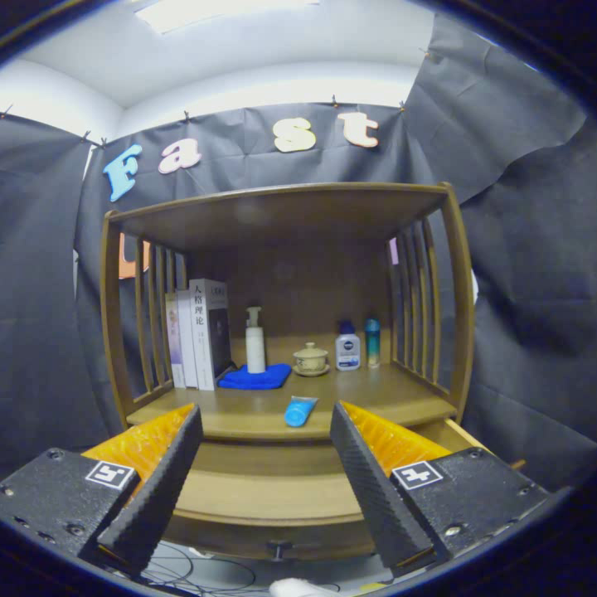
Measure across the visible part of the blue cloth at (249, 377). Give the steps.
Real size ≈ 15.5 cm
Endpoints: (219, 380), (289, 375)
Size in the image = √((289 − 219)² + (380 − 375)²) = 70 px
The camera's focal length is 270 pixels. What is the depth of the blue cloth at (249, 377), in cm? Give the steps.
Depth = focal length × real size ÷ size in the image = 270 × 15.5 ÷ 70 = 59.8 cm
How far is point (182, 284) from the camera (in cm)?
67.3
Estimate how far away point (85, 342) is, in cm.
102.1
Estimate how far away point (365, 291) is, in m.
0.647
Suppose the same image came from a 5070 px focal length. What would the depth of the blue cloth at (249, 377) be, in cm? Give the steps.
Depth = focal length × real size ÷ size in the image = 5070 × 15.5 ÷ 70 = 1122.6 cm
